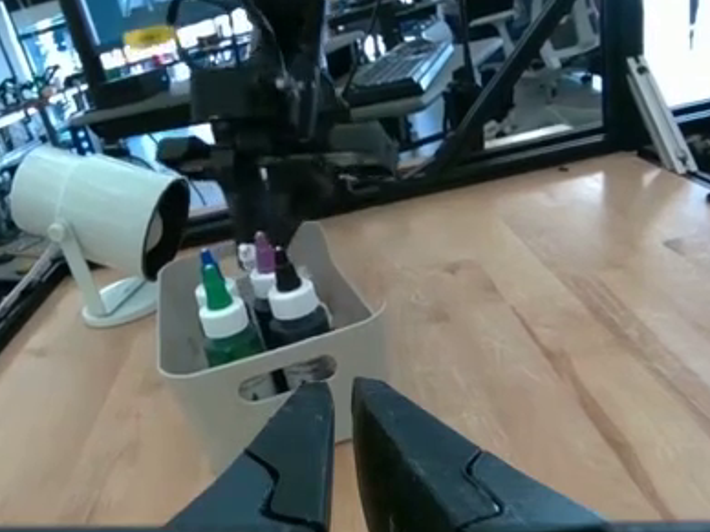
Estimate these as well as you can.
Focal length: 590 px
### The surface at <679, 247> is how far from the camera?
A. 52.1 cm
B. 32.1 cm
A

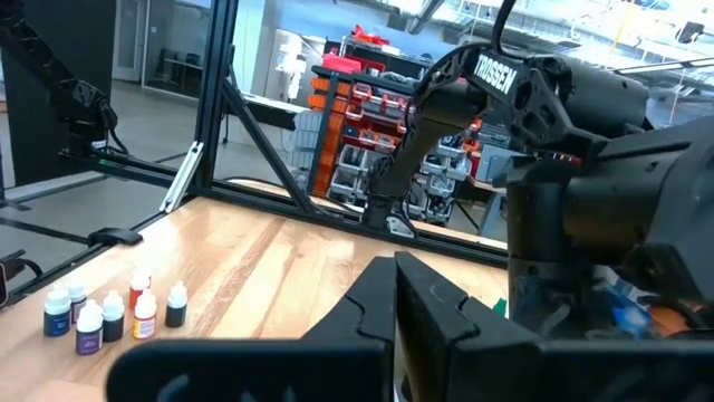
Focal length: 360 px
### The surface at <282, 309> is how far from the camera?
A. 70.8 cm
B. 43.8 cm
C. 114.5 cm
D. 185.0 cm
B

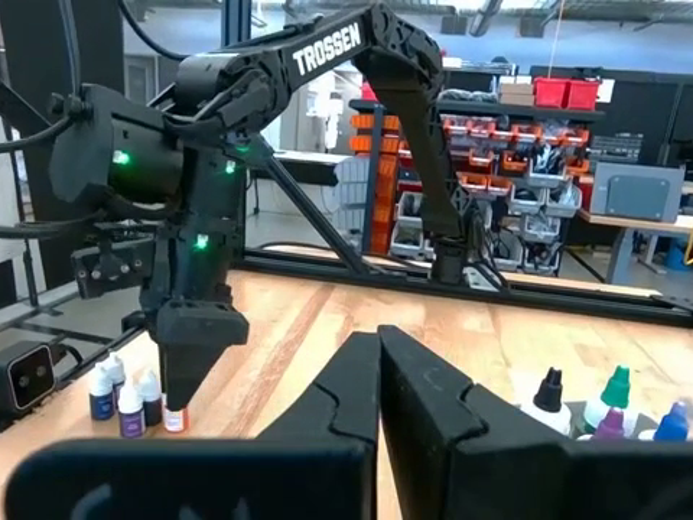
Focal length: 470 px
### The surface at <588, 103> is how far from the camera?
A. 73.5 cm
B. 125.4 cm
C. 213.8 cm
C

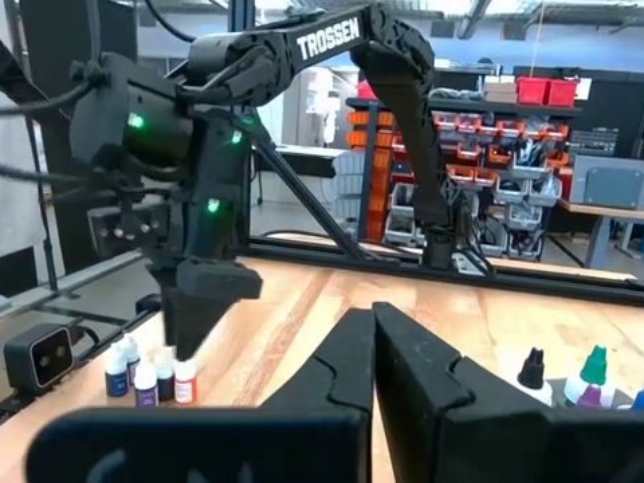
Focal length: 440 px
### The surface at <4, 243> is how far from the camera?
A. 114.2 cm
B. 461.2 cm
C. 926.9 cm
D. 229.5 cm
D

